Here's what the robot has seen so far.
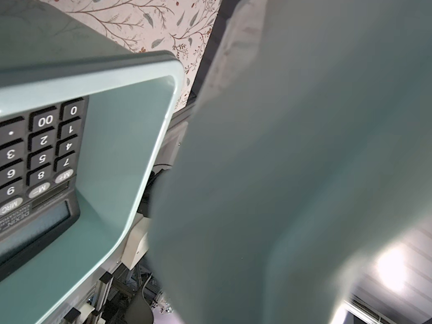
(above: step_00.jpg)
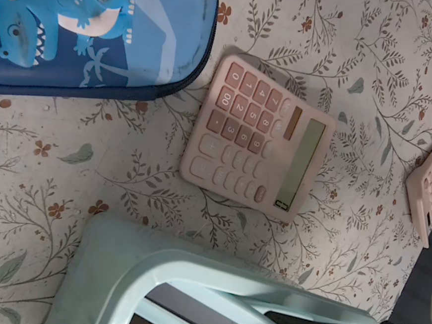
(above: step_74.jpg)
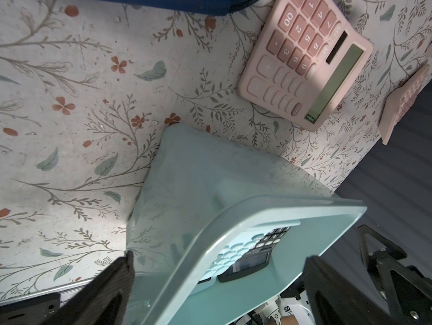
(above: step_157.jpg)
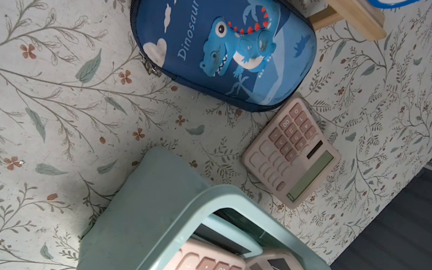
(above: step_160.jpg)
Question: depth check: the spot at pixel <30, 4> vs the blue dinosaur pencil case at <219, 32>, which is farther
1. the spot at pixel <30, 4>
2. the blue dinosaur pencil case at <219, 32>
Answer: 2

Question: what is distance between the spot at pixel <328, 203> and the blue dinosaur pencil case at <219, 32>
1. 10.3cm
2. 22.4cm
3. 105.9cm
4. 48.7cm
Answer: 4

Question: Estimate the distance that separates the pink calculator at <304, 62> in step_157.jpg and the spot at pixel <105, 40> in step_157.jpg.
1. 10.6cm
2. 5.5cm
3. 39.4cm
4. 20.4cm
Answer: 4

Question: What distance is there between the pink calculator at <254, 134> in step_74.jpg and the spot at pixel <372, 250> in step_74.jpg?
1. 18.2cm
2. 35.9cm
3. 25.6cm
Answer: 2

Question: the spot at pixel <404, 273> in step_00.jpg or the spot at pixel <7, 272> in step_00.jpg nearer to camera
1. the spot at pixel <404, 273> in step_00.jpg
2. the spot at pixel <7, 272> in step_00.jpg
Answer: 2

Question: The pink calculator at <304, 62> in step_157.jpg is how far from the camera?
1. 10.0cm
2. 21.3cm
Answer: 2

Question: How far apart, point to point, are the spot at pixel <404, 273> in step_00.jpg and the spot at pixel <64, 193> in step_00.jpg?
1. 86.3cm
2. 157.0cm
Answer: 1

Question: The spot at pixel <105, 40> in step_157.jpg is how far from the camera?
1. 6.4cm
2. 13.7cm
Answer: 2

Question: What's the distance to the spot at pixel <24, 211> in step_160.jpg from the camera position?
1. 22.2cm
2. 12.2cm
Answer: 1

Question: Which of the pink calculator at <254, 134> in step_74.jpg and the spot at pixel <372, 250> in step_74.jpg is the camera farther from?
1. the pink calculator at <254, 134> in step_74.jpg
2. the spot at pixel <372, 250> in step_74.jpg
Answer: 2

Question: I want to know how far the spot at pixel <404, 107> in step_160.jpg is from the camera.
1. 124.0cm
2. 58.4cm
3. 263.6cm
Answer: 2

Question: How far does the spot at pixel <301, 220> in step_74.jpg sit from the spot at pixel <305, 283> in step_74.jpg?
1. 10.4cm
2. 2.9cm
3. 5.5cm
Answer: 1

